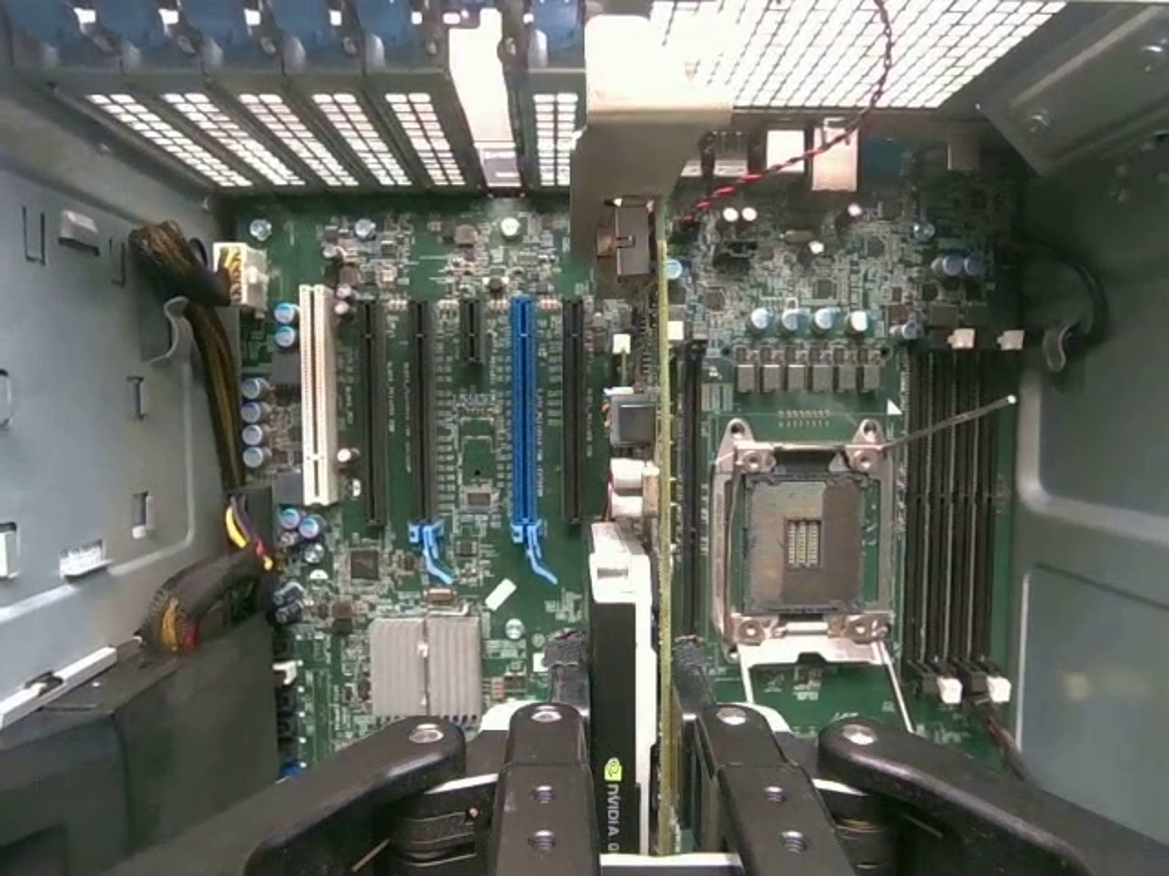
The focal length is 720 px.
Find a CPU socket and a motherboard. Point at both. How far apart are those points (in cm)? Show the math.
CPU socket: at (800, 541), depth ≈ 29.8 cm
Motherboard: at (457, 466), depth ≈ 29.4 cm
Difference across the image ≈ 14.5 cm
Depth difference = 29.8 - 29.4 = 0.4 cm
Total distance = sqrt(difference across the image^2 + depth difference^2) = sqrt(14.5^2 + 0.4^2) = 14.5 cm
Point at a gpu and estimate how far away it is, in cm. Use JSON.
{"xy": [621, 612], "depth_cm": 12.2}
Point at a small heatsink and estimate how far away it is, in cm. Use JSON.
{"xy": [422, 661], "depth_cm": 29.1}
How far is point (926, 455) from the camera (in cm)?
29.7
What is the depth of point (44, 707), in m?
0.182
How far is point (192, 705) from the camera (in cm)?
21.4
